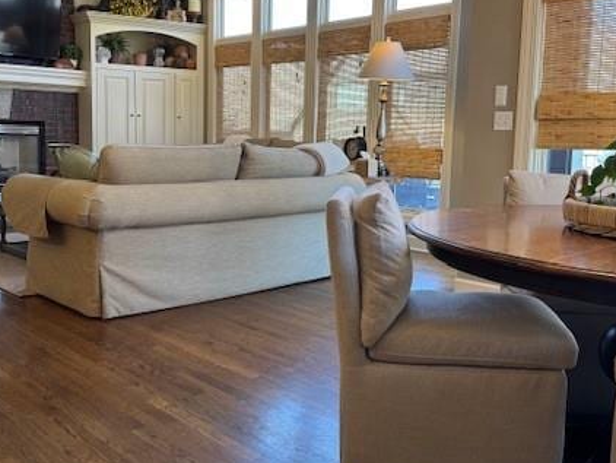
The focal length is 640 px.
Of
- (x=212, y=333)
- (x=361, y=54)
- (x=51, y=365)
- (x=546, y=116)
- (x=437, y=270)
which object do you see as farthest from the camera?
(x=361, y=54)

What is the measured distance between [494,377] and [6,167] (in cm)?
636

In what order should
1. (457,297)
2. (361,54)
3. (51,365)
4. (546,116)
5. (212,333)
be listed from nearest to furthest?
(457,297) < (51,365) < (212,333) < (546,116) < (361,54)

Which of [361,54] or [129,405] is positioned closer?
[129,405]

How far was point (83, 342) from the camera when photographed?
2985mm

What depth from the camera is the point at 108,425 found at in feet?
7.11

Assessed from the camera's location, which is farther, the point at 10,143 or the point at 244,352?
the point at 10,143

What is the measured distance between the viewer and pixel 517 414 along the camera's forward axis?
1768 millimetres

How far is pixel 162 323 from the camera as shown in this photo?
332cm

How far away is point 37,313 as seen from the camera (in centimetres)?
342

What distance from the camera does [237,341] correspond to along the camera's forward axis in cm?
309

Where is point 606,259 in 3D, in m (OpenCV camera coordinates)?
(0.67, 0.06, 1.48)

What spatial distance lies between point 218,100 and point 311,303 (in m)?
4.37

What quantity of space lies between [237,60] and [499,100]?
12.7ft

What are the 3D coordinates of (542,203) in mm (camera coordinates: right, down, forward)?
(1001, -122, 2787)

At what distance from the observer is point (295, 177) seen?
4.15 metres

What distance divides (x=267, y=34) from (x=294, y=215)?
3379 millimetres

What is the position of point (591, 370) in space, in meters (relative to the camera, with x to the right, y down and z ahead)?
(0.99, 0.48, 2.32)

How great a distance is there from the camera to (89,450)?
1995mm

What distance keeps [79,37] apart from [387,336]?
640 centimetres

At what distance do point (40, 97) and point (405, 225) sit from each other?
6.05 meters

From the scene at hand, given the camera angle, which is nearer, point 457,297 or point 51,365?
point 457,297

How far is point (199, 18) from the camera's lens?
7.52 metres
